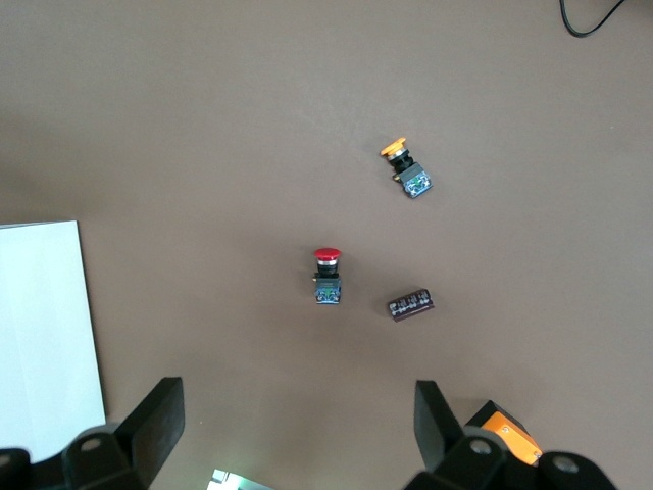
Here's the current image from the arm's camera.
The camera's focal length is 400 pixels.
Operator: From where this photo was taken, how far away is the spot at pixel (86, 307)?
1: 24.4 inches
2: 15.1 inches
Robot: 1
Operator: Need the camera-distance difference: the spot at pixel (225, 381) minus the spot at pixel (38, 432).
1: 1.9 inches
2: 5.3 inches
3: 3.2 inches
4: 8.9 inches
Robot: 2
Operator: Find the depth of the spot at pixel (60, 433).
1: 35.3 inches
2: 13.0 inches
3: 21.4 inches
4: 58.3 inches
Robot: 3
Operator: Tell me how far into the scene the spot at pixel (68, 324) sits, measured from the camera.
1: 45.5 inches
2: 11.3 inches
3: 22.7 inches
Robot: 3
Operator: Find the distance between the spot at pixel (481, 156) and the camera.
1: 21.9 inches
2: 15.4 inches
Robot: 1
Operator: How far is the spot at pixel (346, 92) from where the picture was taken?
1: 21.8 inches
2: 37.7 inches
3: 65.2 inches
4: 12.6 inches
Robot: 1
